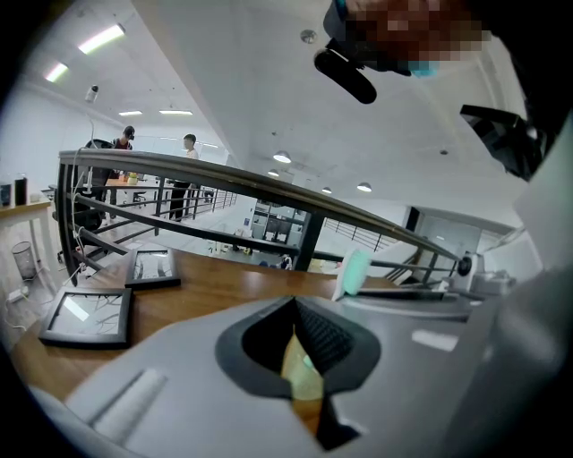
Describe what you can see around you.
My gripper is over a brown wooden surface with two black-framed pictures lying on it, beside a dark railing. Beyond the railing is a bright white room with ceiling lights, and two people are standing in the background on the left.
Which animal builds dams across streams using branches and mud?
Beavers build dams across streams using branches and mud.
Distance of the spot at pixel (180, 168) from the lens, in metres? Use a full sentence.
The camera sees the spot at pixel (180, 168) at a depth of 0.33 m.
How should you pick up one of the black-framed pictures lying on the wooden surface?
Grip it gently by the edge of its frame and avoid pressing on the front, which may be glass.
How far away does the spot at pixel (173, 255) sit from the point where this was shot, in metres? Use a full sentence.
The spot at pixel (173, 255) is at a depth of 0.30 m.
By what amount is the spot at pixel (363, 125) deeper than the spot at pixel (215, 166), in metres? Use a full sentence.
Subtracting the depth of the spot at pixel (215, 166) from that of the spot at pixel (363, 125) gives 2.14 m.
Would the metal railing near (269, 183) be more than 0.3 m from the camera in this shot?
Yes.
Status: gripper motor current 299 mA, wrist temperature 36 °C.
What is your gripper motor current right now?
My gripper motor current is 299 mA.
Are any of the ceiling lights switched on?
Yes, several are lit.
